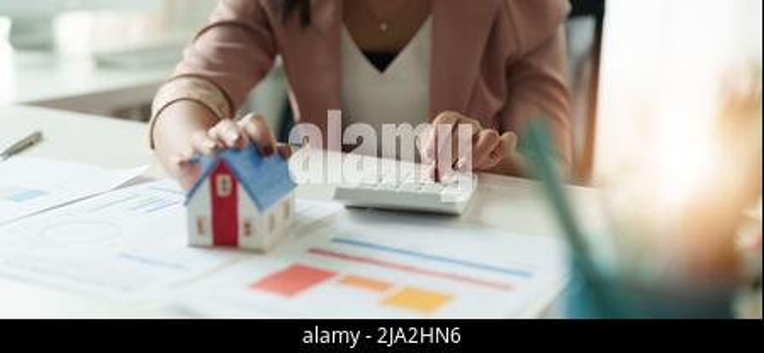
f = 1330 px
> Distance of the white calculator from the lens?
About 116.1 cm
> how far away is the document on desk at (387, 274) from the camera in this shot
About 98.7 cm
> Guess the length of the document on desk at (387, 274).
About 28.6 cm
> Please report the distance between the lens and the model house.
About 102.0 cm
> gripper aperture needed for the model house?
About 8.3 cm
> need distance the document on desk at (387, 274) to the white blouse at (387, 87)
About 60.1 cm
